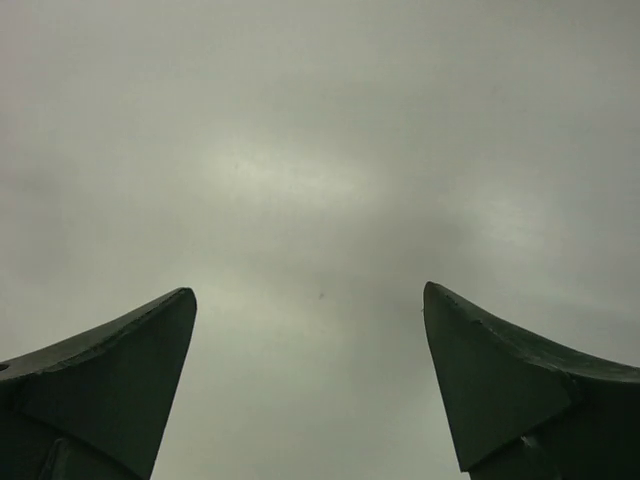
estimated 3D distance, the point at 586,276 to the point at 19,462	29.7 cm
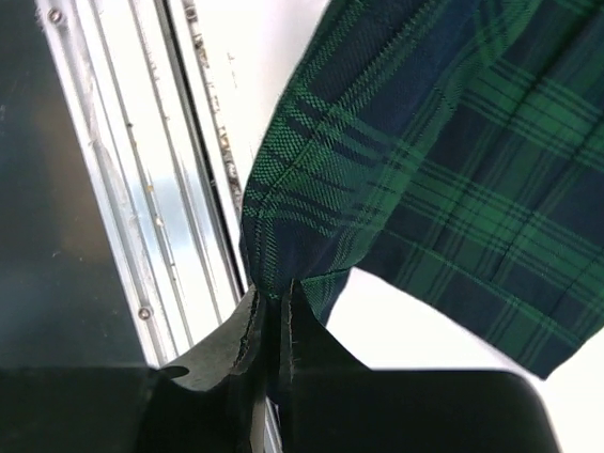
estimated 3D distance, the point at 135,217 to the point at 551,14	32.2 cm
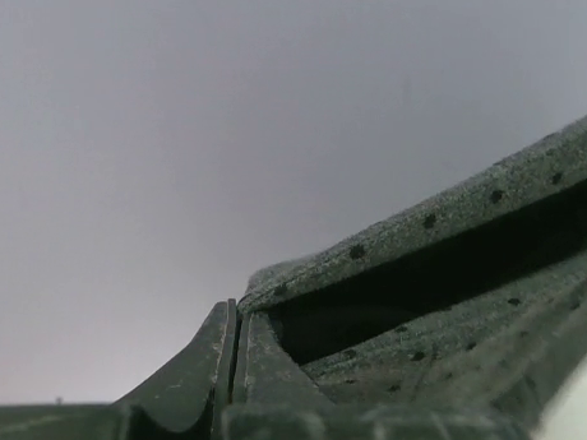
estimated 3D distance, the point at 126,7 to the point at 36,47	6.1 cm
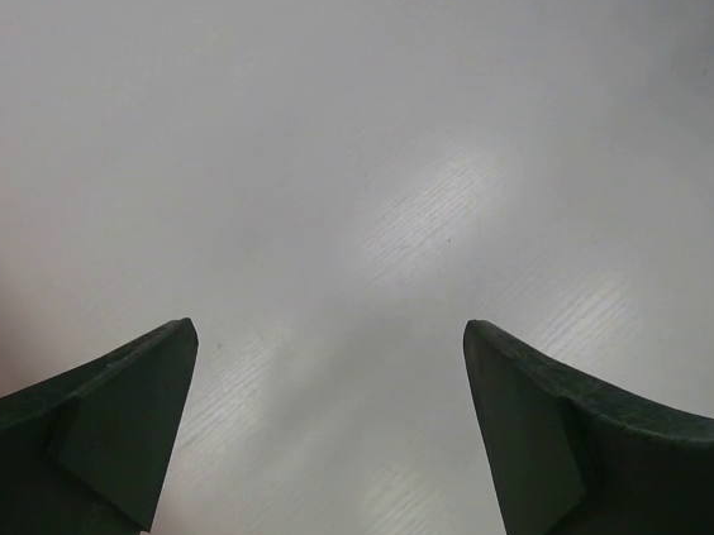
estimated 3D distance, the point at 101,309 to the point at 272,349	11.5 cm
